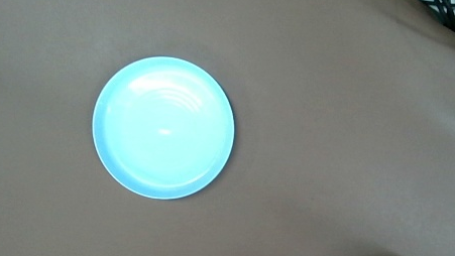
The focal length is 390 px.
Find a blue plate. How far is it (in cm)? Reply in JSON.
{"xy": [162, 126], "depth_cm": 52.7}
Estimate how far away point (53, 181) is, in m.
0.536
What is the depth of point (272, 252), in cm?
55.7
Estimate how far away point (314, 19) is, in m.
0.520
